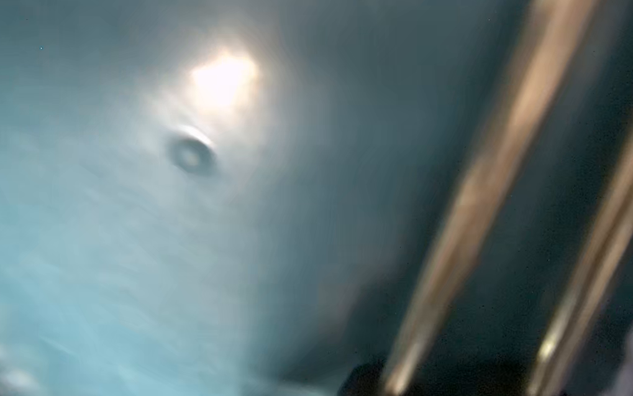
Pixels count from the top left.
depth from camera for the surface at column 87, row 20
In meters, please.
0.057 meters or so.

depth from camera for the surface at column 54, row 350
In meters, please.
0.098 meters or so.

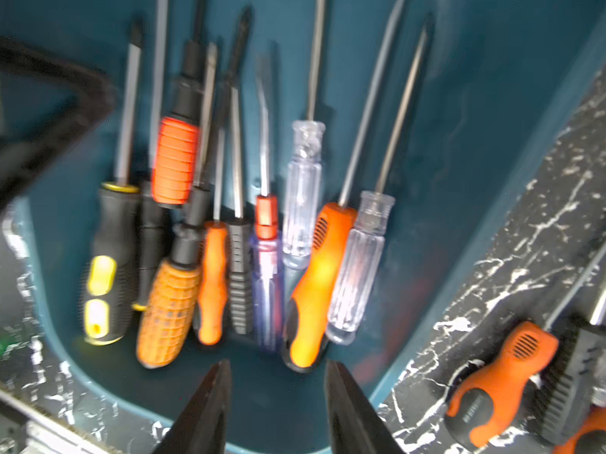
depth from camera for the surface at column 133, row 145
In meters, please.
0.130 meters or so.

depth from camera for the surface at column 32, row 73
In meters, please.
0.073 meters or so.

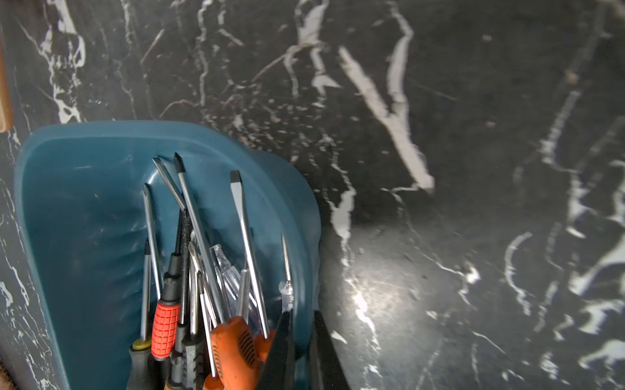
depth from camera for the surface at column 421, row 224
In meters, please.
0.115 meters or so.

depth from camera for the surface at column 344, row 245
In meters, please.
0.131 meters or so.

